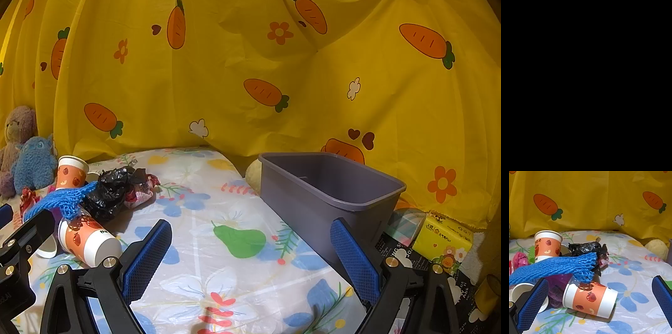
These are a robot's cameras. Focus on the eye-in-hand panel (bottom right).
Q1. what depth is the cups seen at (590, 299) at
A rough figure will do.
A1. 19 centimeters

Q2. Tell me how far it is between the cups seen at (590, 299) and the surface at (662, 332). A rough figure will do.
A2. 14 centimeters

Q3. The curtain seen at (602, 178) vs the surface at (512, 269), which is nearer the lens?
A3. the surface at (512, 269)

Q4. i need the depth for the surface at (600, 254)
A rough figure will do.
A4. 34 centimeters

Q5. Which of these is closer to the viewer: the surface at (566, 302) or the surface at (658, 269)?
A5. the surface at (566, 302)

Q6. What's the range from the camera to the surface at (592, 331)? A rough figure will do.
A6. 18 centimeters

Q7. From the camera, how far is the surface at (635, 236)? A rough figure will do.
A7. 64 centimeters

